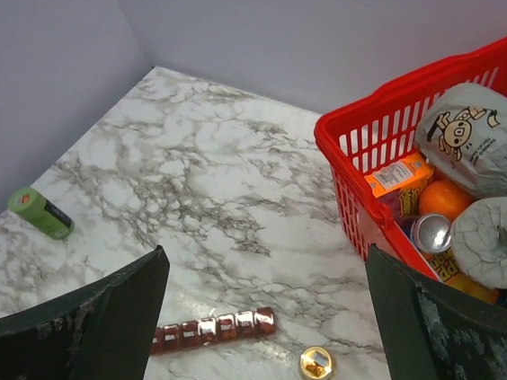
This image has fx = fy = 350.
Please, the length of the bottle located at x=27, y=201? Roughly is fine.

113mm

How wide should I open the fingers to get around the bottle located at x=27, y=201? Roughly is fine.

49mm

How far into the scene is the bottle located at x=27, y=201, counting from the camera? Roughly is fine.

586mm

